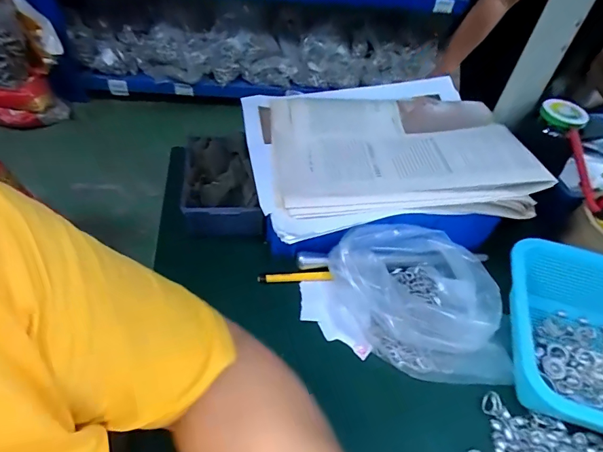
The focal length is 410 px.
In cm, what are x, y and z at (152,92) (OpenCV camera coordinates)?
(-93.7, -83.9, 255.3)

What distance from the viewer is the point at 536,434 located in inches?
14.61

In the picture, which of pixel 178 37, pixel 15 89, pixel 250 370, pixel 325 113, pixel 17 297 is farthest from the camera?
pixel 178 37

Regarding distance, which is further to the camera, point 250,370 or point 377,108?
point 377,108

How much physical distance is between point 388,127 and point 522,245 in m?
0.202

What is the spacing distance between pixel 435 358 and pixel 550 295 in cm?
16.7

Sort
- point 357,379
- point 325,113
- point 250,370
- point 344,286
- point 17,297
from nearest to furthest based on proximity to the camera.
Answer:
point 17,297 → point 250,370 → point 357,379 → point 344,286 → point 325,113

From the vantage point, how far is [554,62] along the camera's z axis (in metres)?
0.458

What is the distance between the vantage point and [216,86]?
2.442 m

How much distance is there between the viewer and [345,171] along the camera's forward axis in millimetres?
432

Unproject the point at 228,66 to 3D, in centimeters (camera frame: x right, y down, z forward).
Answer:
(-42.6, -93.3, 236.7)

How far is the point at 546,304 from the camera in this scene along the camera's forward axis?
0.468 metres

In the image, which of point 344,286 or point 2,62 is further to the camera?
point 2,62

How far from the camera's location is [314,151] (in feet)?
1.544

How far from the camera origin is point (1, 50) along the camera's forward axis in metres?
2.076

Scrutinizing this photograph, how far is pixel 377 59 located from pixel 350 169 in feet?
6.179

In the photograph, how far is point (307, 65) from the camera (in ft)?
7.413

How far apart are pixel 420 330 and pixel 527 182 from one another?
0.186 metres

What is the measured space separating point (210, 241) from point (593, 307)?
45.5 centimetres

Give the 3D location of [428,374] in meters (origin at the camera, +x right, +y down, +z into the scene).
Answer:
(0.128, 0.149, 0.408)

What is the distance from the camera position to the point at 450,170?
1.453 feet

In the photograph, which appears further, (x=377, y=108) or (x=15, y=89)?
(x=15, y=89)

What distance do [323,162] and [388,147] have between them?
8.3cm
